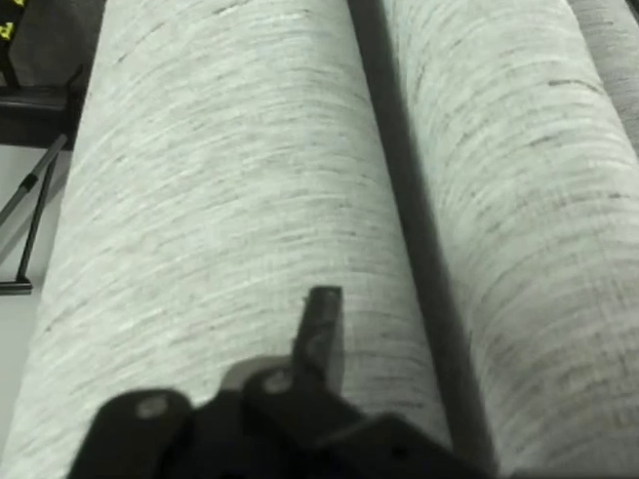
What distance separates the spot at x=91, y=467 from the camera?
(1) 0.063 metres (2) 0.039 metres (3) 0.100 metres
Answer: 3
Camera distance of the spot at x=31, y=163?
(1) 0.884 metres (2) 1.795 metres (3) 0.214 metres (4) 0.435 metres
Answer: 2
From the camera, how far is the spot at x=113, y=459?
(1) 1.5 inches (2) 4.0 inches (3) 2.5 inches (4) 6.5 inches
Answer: 2
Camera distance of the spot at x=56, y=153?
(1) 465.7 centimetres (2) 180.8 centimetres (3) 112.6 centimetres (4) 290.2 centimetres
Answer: 2
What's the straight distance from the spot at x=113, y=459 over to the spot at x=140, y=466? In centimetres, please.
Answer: 0.4 centimetres
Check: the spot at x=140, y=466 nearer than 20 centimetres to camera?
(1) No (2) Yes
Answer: 2
